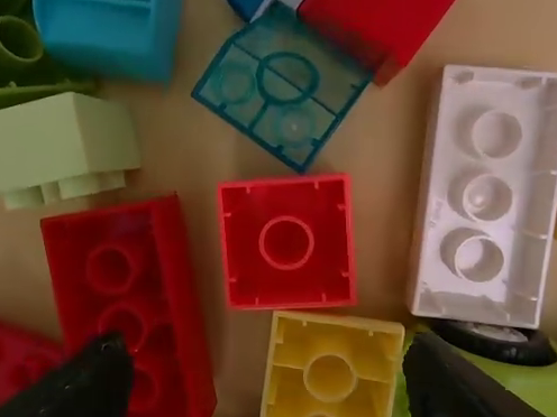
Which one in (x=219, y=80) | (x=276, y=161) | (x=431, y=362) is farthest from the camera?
(x=276, y=161)

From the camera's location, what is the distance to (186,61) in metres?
0.127

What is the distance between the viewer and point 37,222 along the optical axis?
136 mm

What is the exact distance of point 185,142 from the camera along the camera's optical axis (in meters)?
0.129

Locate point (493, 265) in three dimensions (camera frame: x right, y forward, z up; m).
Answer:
(0.055, 0.114, -0.015)

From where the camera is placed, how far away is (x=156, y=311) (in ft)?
0.376

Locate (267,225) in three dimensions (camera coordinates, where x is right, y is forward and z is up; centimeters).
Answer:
(-0.3, 10.7, -0.4)

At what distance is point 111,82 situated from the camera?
12.9 cm

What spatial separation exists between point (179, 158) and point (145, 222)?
0.080 ft

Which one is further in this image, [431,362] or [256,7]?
[256,7]

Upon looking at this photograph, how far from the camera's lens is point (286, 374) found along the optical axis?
0.118m

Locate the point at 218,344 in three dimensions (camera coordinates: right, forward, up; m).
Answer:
(-0.019, 0.136, -0.042)

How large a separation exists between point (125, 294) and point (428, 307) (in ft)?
0.263

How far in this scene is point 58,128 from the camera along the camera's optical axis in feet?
0.332

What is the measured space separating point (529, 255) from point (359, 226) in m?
0.044

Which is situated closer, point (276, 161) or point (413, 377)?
point (413, 377)

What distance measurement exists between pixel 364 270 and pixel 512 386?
46mm

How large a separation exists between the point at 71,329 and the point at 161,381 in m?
0.027

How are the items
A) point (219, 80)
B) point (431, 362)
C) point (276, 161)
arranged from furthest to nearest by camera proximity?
point (276, 161) → point (219, 80) → point (431, 362)

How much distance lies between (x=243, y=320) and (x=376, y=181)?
58 millimetres

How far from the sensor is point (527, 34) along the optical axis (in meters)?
0.119

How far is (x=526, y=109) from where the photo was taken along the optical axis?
110 millimetres
